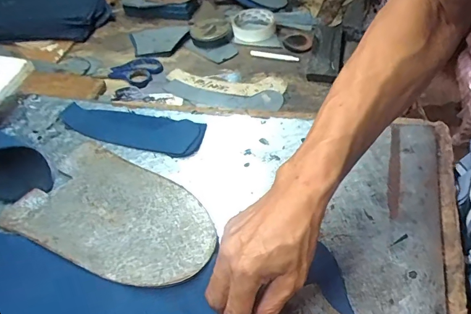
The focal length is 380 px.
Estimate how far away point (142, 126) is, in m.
0.558
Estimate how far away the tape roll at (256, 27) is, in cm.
74.8
